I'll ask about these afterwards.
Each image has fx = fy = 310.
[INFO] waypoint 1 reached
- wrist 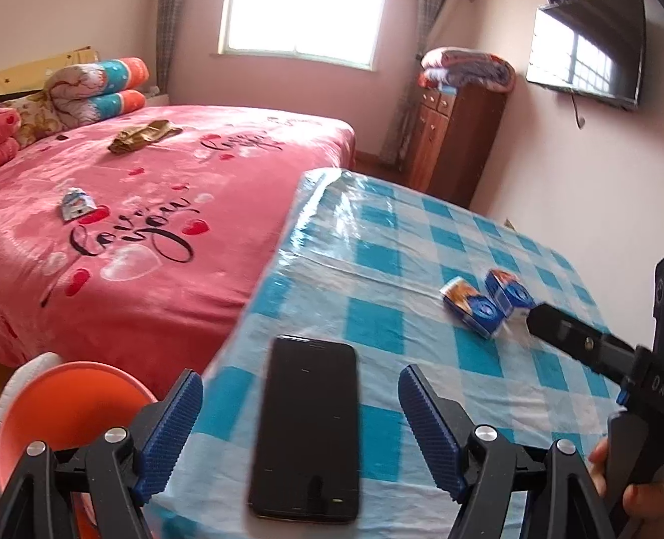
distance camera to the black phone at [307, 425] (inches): 6.9
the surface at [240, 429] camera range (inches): 6.6
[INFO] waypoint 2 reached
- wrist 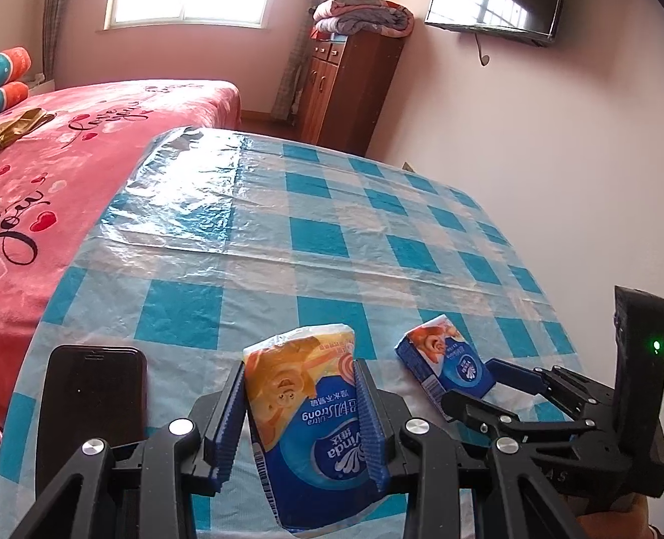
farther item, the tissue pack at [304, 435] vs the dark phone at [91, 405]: dark phone
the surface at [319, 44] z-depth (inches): 68.7
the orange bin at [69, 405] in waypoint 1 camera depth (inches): 9.0
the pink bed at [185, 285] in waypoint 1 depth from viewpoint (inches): 15.3
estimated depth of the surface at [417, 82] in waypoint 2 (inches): 48.1
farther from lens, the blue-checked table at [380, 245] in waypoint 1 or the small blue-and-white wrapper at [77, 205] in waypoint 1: small blue-and-white wrapper
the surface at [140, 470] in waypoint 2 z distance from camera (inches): 2.1
